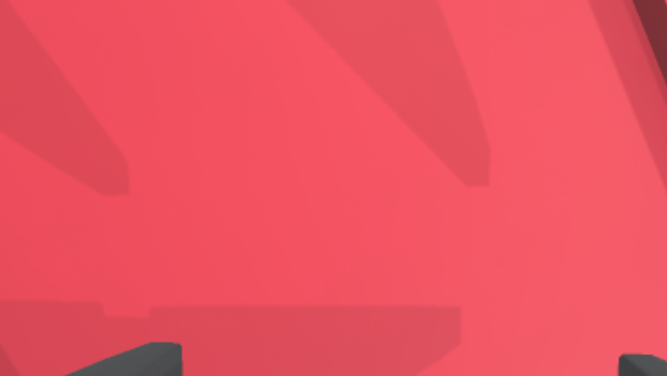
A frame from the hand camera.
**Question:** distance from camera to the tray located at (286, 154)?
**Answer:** 18 cm

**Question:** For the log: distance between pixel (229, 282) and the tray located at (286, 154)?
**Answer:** 4 cm

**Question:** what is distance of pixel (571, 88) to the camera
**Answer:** 17 cm

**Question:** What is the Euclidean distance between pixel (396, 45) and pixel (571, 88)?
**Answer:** 5 cm

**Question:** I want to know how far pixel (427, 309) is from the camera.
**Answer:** 18 cm

